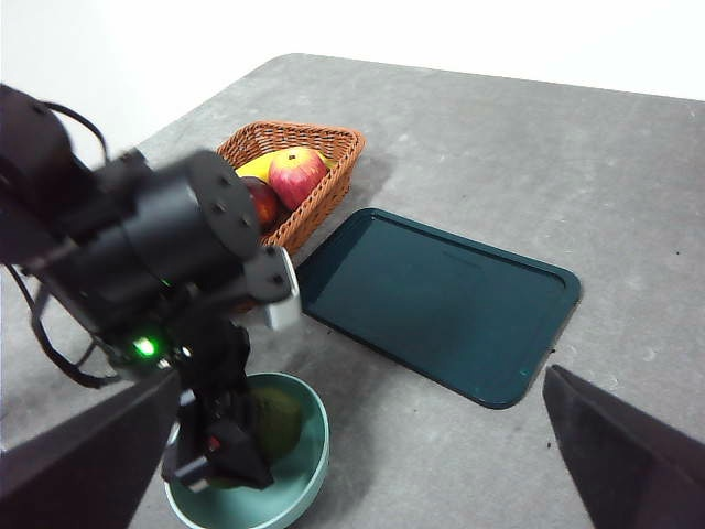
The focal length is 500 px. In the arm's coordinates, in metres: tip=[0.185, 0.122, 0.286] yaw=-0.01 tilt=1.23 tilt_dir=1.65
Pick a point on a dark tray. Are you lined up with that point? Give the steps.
Dark tray: pixel (441, 303)
Going straight down, the gripper lands: below the picture
Error right in the picture ≈ 0.020 m
Error up in the picture ≈ 0.264 m
Picture right, in the arm's axes = (cos(yaw), sin(yaw)) = (cos(-0.01), sin(-0.01)) = (1.000, -0.010)
Picture up, in the arm's axes = (-sin(yaw), cos(yaw)) = (0.010, 1.000)
Move = error right * picture right + error up * picture up = 0.020 * (1.000, -0.010) + 0.264 * (0.010, 1.000) = (0.023, 0.264) m
Target = tip + move = (0.185, 0.122) + (0.023, 0.264) = (0.208, 0.386) m
Length of the move = sqrt(0.023^2 + 0.264^2) = 0.265 m
Lined up (within 0.02 m)? 0.265 >= 0.02, so no
